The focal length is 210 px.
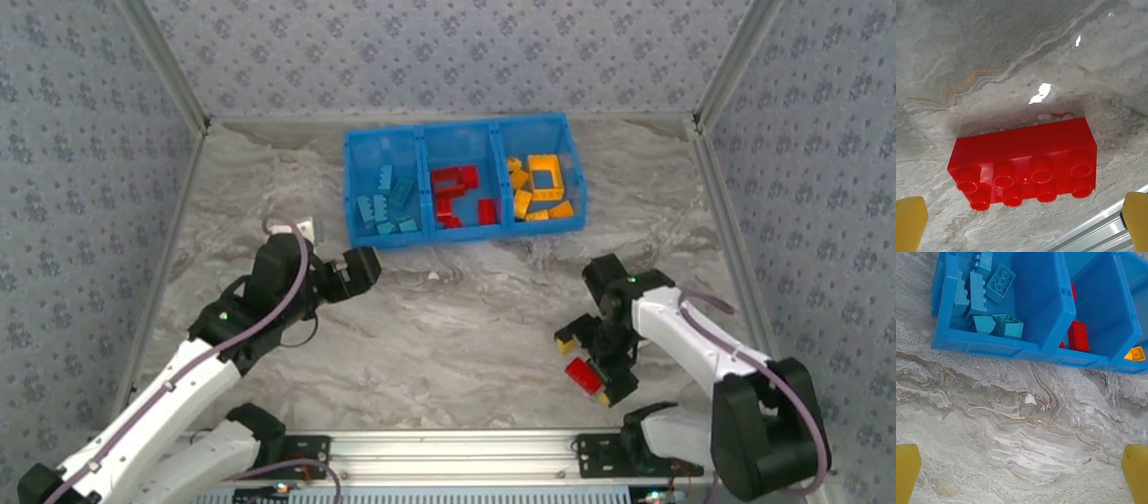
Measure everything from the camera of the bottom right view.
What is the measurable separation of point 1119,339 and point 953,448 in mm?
308

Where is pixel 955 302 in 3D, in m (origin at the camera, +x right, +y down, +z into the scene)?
(-0.088, -0.099, 0.269)

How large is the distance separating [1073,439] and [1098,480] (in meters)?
0.082

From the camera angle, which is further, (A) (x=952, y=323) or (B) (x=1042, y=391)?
(B) (x=1042, y=391)

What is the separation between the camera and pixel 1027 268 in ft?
1.112

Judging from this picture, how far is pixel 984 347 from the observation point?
261mm

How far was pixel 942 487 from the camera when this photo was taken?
231 millimetres

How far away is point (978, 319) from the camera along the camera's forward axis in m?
0.279

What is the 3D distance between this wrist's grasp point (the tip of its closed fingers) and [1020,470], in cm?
21.4

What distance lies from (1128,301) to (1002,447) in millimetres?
315

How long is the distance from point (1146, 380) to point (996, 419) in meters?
0.425

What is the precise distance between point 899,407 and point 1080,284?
39.6 cm

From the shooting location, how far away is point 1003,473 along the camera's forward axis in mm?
272

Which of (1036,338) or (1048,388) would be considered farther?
(1048,388)

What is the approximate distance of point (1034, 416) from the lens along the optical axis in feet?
1.061

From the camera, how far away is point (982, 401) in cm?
28.6

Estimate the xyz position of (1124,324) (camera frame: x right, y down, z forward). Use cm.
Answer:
(17.2, -9.0, 34.6)

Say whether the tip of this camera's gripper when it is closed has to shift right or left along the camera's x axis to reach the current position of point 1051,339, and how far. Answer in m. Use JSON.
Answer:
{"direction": "right", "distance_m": 0.041}

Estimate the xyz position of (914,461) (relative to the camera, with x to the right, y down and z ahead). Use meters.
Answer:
(-0.047, 0.037, 0.088)

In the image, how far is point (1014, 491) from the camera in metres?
0.272

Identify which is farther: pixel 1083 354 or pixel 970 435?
pixel 1083 354

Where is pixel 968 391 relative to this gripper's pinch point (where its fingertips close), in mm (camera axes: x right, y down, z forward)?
(-72, -16, 187)

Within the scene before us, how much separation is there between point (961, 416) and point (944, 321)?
120mm

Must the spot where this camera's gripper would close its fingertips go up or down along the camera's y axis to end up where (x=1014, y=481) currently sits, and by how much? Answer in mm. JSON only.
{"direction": "down", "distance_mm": 105}

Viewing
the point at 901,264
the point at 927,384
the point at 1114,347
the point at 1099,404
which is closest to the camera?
the point at 927,384

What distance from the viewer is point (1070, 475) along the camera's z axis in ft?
1.066

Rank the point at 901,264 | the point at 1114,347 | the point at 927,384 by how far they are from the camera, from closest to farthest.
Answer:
the point at 927,384 → the point at 901,264 → the point at 1114,347
